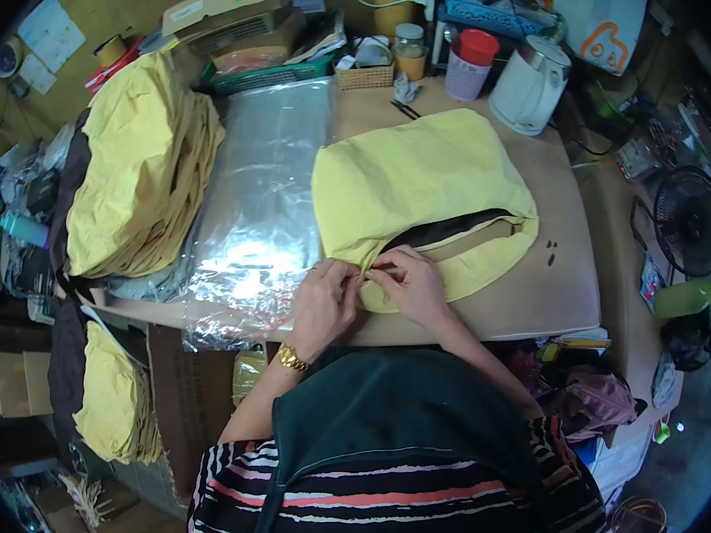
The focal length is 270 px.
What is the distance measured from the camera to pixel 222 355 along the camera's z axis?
0.938 metres

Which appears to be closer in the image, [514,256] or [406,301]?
[406,301]

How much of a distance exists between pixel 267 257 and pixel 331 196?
0.502ft

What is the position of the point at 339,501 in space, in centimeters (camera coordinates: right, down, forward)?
(-1.2, 17.3, 14.5)

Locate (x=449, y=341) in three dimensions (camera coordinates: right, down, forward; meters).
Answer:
(0.124, 0.099, 0.337)

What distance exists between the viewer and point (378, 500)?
0.140 meters

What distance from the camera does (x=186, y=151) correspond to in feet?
1.244

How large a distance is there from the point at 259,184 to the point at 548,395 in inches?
27.44

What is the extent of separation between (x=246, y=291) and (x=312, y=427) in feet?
0.900

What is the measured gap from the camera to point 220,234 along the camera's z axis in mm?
444

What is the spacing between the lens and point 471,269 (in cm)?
40.5

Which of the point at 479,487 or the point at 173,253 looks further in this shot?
the point at 173,253

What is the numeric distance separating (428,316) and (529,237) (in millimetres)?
240

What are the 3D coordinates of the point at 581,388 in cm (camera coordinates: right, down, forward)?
(39.5, 21.2, 31.8)

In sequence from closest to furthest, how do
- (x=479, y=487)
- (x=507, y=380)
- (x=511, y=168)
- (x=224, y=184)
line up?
(x=479, y=487)
(x=507, y=380)
(x=511, y=168)
(x=224, y=184)

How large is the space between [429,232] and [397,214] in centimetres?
10.6

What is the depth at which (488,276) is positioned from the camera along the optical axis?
402 mm

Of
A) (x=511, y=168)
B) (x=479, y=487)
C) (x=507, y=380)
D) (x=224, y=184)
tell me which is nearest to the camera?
(x=479, y=487)

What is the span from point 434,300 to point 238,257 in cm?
31.8

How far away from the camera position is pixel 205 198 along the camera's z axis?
45.9cm

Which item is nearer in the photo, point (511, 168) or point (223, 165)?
point (511, 168)

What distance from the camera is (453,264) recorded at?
414mm

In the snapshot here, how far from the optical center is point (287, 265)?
0.434 meters
